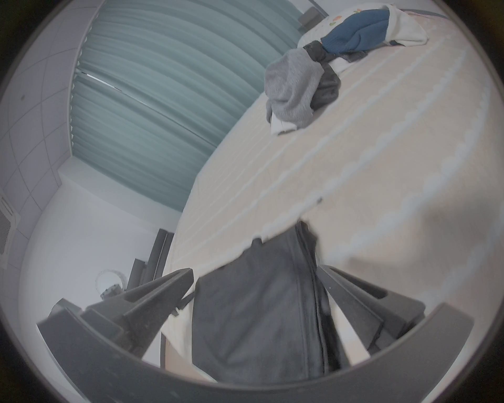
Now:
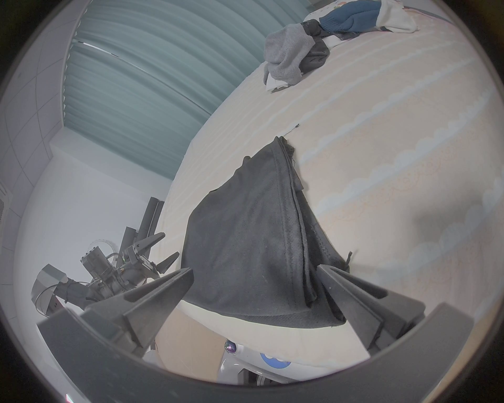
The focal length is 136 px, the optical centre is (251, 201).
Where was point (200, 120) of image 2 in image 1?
[205, 152]
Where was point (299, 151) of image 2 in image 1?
[325, 246]
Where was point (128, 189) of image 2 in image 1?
[136, 220]
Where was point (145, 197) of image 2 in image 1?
[153, 228]
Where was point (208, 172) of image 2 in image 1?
[214, 228]
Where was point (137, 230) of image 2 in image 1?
[146, 262]
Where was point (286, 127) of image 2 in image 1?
[304, 198]
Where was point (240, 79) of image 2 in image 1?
[242, 111]
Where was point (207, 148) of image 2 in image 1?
[212, 193]
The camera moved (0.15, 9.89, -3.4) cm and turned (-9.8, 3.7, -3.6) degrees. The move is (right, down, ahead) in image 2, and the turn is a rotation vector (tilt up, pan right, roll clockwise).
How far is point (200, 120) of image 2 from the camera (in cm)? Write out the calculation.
Same point in image 1: (205, 152)
Lens distortion: too large to triangulate
Estimated depth ≈ 145.4 cm
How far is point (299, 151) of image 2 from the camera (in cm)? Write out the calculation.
Same point in image 1: (325, 246)
Lens distortion: too large to triangulate
Estimated depth ≈ 17.8 cm
